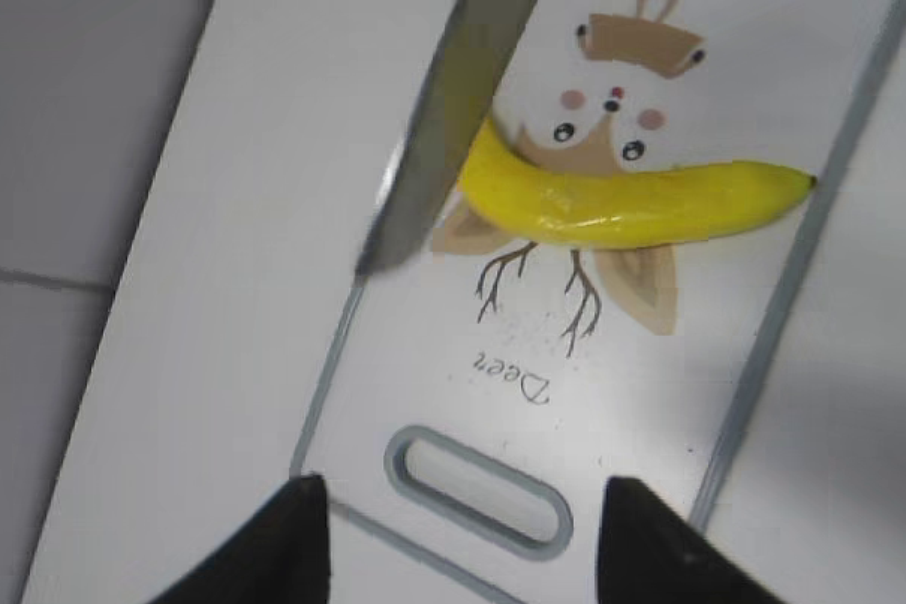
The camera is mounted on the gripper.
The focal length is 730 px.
Query: Q: how far are the fingertips from the thin blade at 433,176? Report lengths in cm. Roughly is fine.
Result: 32
Query: Q: how far are the fingertips from the banana at 629,210? Report lengths in cm. Roughly is fine.
Result: 25
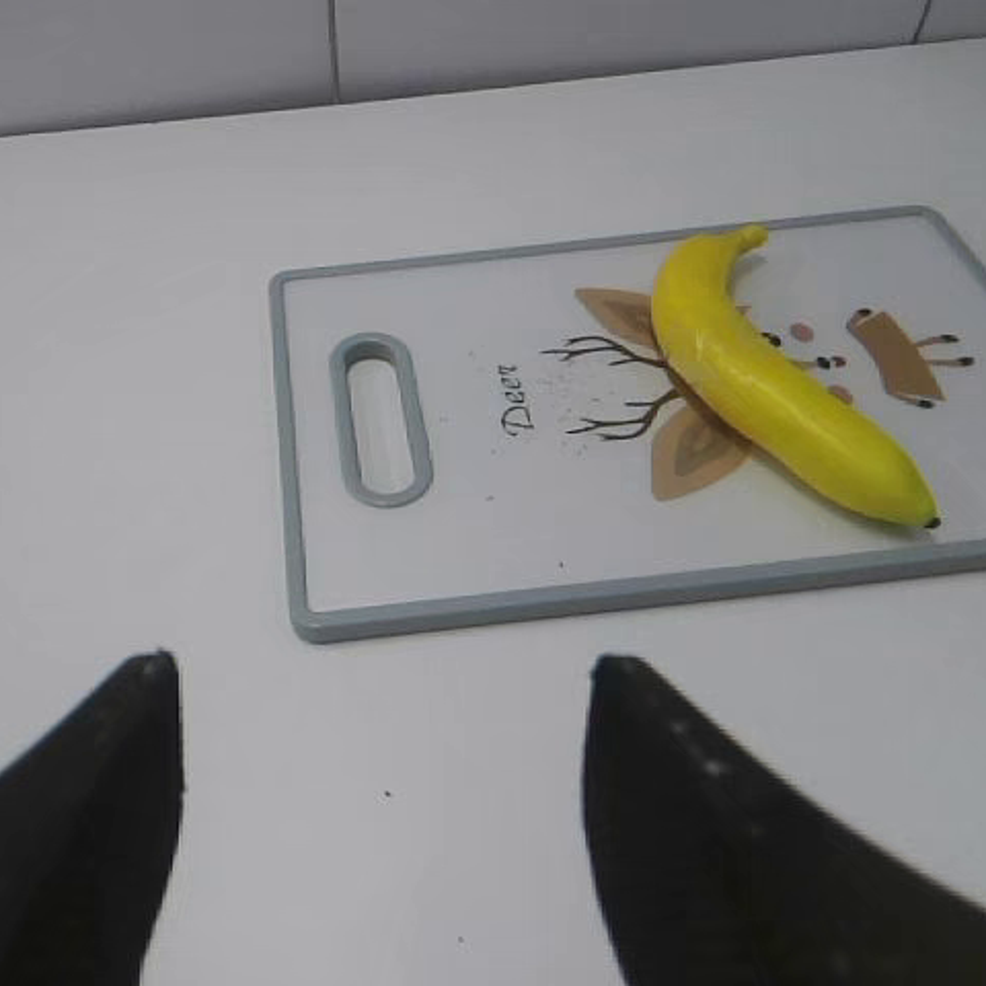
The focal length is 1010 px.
Query: Q: how far are the fingertips from the banana at 711,344? Report lengths in cm. Roughly is fine.
Result: 37
Query: Q: how far are the fingertips from the cutting board at 543,481? Report lengths in cm. Roughly is fine.
Result: 33
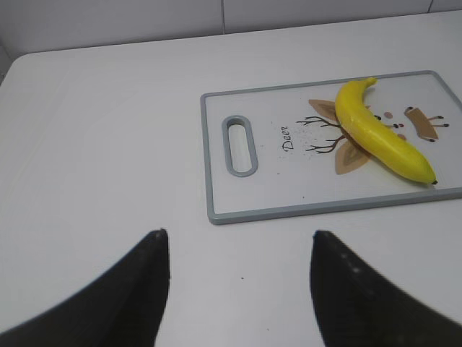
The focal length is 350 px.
Query: Q: how far are the fingertips from the cutting board at 279,157? Report lengths in cm. Roughly is fine.
Result: 34
Query: Q: how far are the fingertips from the banana at 395,152? Report lengths in cm. Roughly is fine.
Result: 34
